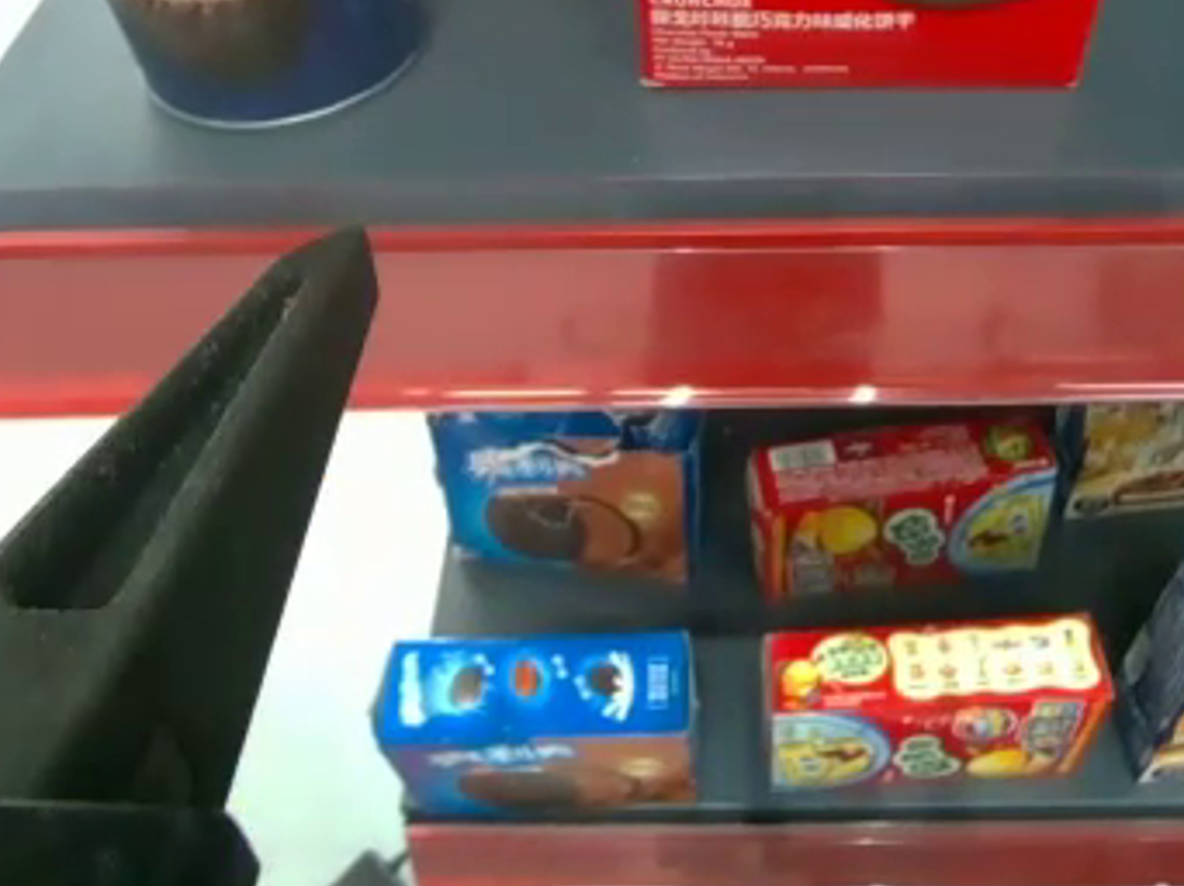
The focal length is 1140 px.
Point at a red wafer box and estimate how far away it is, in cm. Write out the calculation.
Position in the image: (943, 697)
Edges: (770, 712), (1109, 691)
Size in pixels = √((1109 - 770)² + (712 - 691)²) = 340 px
True size ≈ 15.1 cm
Depth = focal length × true size / size in pixels = 1140 × 15.1 / 340 = 50.6 cm
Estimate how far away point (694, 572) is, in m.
0.630
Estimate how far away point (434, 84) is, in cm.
26.4
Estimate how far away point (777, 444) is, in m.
0.607
